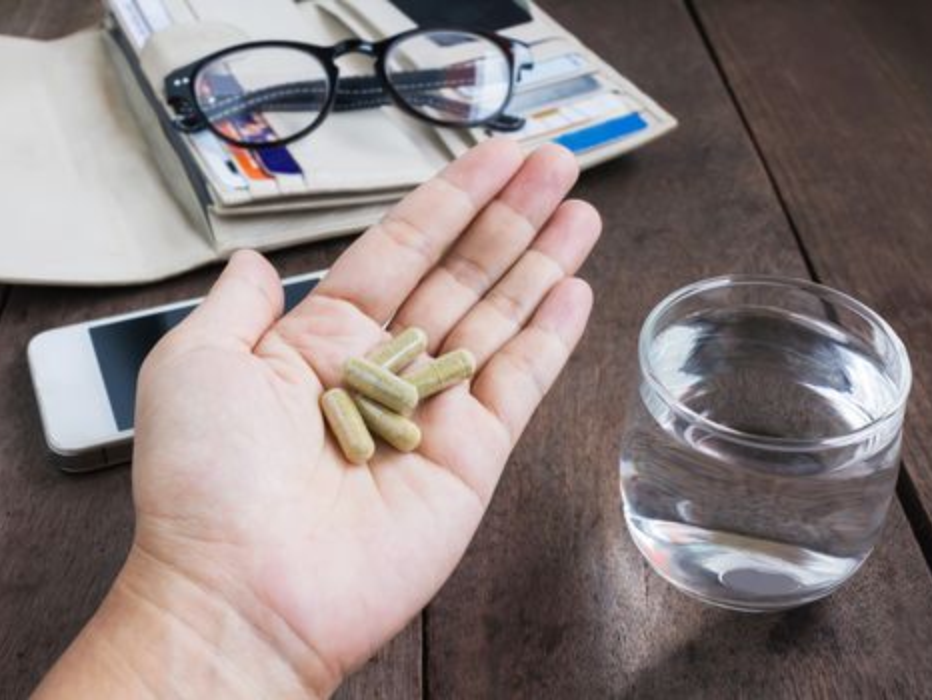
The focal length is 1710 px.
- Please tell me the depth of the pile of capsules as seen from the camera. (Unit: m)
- 0.499 metres
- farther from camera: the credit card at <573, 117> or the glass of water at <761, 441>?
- the credit card
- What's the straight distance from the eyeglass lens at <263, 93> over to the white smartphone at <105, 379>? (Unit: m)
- 0.158 metres
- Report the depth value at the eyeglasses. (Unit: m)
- 0.656 metres
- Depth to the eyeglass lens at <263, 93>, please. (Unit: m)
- 0.654 metres
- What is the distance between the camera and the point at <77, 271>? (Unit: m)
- 0.587 metres
